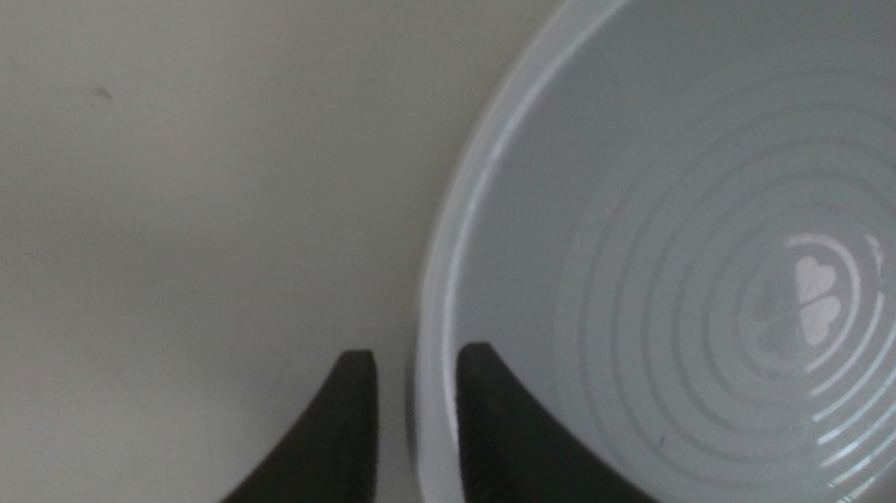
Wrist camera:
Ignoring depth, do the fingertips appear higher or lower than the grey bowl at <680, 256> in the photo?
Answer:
lower
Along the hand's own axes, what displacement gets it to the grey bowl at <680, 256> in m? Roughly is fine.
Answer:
right: 0.06; up: 0.01; forward: 0.05
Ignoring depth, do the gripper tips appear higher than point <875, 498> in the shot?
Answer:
yes
